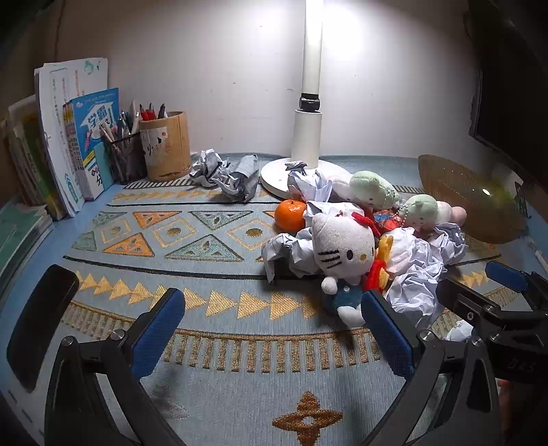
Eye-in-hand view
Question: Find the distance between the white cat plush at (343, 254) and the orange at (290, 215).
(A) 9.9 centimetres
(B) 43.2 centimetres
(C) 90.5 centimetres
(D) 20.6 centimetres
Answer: A

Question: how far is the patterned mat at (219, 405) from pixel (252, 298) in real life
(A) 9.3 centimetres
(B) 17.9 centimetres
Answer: A

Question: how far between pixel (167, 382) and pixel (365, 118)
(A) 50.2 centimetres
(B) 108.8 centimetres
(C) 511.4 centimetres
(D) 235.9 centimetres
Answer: A

